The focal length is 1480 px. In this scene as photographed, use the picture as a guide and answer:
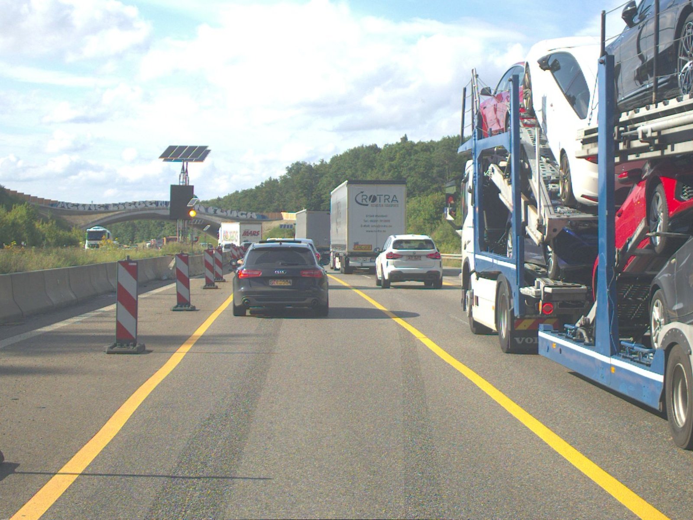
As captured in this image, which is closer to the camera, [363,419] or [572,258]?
[363,419]

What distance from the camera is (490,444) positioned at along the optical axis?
11232 millimetres

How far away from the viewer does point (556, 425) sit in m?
12.3

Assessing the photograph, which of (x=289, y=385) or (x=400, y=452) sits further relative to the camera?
(x=289, y=385)

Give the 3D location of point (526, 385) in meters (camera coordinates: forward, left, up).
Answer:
(15.59, -1.89, -1.31)

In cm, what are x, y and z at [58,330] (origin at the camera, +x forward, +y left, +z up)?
(2401, 467, -114)

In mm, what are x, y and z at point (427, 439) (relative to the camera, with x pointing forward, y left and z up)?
(11462, -626, -1374)

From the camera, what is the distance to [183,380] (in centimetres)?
1558

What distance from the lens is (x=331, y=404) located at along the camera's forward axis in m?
13.7

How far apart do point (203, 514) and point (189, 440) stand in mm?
2840

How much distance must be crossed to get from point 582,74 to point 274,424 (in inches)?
283

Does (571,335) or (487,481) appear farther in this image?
(571,335)

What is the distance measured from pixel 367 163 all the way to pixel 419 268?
18.7 metres

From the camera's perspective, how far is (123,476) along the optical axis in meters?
9.53

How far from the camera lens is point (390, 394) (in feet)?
47.7

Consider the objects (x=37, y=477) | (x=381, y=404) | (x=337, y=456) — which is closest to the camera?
(x=37, y=477)

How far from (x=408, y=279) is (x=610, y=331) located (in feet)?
102

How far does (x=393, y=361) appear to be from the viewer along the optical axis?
18504mm

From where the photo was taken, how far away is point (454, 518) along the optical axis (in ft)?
27.0

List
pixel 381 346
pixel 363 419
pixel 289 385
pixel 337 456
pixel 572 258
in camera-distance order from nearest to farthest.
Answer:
pixel 337 456 < pixel 363 419 < pixel 289 385 < pixel 572 258 < pixel 381 346

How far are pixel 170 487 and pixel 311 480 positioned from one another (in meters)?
0.92

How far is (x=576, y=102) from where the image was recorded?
1746 centimetres

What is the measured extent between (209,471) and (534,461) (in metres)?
2.30
